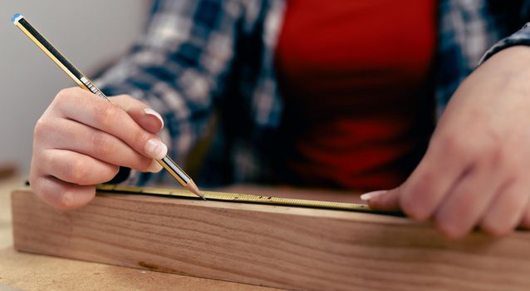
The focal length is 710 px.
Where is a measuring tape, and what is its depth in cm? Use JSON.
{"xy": [241, 199], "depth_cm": 47.5}
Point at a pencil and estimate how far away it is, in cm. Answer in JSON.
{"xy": [93, 90], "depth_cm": 49.5}
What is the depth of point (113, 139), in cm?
48.6
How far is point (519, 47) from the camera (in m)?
0.456
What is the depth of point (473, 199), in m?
0.402
